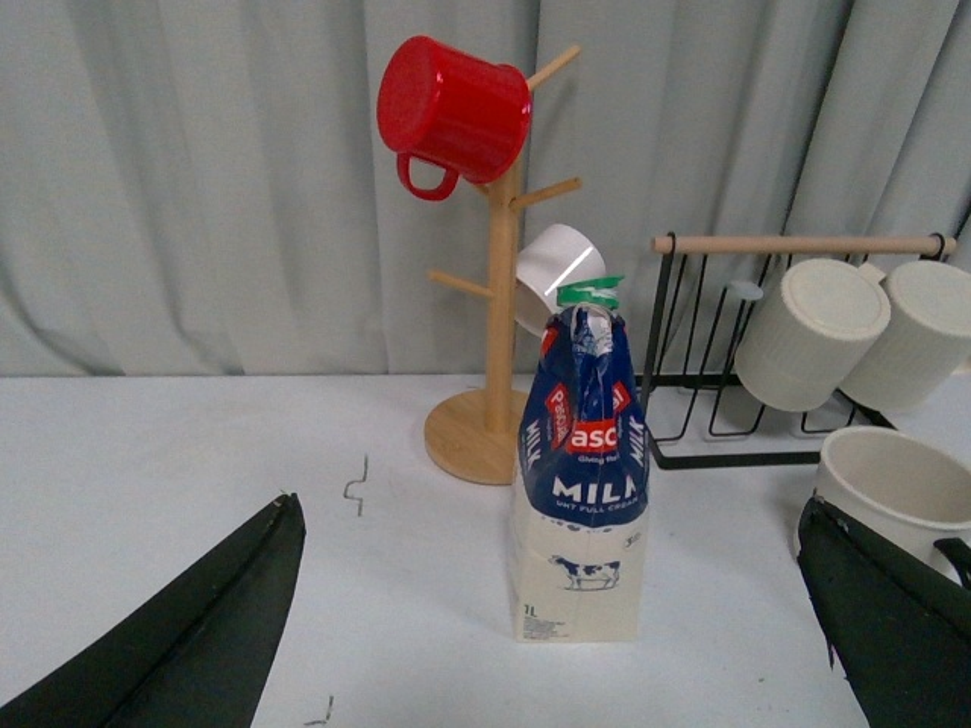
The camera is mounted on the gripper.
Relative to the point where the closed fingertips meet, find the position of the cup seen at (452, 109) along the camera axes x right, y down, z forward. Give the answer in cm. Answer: [-2.7, -17.0, 23.8]
